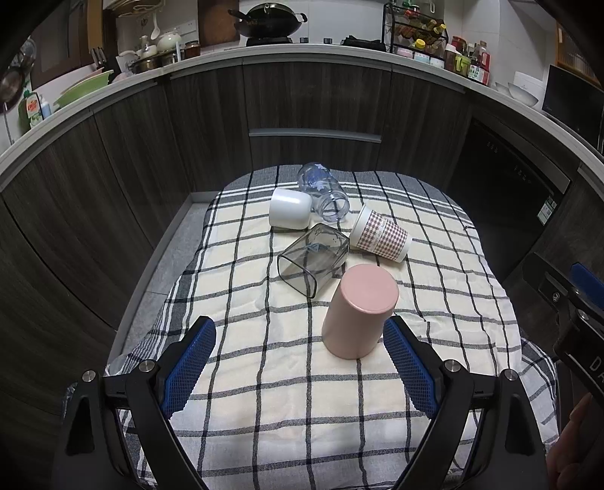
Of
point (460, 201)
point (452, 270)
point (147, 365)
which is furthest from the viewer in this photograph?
point (460, 201)

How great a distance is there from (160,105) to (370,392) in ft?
3.970

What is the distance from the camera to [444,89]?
0.651 metres

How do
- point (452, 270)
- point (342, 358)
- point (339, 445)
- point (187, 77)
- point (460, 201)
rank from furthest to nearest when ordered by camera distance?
point (460, 201) → point (187, 77) → point (452, 270) → point (342, 358) → point (339, 445)

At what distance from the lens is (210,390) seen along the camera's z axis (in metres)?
0.232

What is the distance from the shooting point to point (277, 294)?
0.326m

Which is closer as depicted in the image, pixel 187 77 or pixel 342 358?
pixel 342 358

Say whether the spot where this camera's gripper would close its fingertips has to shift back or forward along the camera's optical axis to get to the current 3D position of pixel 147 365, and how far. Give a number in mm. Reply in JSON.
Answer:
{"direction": "back", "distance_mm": 65}

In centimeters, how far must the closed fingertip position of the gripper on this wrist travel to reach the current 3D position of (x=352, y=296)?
8.6

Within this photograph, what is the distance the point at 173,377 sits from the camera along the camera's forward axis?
6.4 cm

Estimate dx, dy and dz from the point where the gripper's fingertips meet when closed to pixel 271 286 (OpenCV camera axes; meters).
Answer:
(-0.041, 0.011, 0.205)

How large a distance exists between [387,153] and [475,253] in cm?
74.5

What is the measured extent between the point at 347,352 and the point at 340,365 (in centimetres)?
2.4

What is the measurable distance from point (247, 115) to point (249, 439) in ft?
3.518

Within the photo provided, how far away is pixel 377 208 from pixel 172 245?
0.999 meters

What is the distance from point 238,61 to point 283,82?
0.217 metres

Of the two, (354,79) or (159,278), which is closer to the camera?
(354,79)

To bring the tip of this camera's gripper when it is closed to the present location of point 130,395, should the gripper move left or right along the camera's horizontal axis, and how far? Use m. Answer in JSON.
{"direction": "left", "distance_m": 0.055}

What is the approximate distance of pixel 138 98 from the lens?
588mm

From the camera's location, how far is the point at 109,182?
57.2 cm

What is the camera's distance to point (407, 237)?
335 millimetres

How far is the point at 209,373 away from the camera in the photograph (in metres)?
0.247

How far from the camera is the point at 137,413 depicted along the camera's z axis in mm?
44

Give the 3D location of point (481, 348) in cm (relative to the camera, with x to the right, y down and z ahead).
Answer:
(27.9, 14.3, 25.2)

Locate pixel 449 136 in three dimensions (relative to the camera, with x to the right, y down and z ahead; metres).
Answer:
(0.701, -0.558, 0.816)

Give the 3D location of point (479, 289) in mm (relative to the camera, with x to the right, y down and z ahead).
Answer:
(324, 61, 324)
